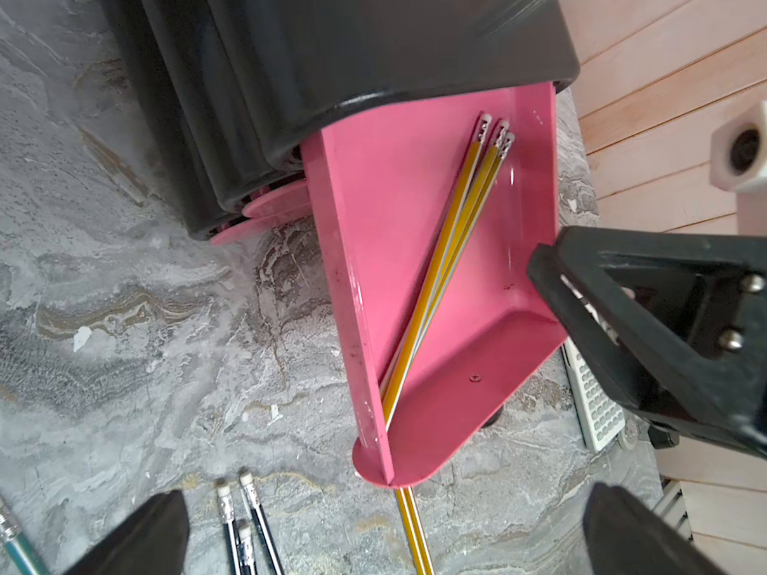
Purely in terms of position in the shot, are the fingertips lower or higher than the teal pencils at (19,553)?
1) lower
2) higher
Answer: 2)
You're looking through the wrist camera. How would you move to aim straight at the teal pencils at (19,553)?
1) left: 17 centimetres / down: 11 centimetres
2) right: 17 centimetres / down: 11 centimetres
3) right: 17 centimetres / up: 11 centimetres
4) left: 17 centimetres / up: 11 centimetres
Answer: 1)
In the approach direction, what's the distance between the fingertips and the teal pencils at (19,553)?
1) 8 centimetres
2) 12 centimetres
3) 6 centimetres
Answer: 3)
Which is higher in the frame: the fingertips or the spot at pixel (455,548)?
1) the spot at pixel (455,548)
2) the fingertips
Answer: 2)
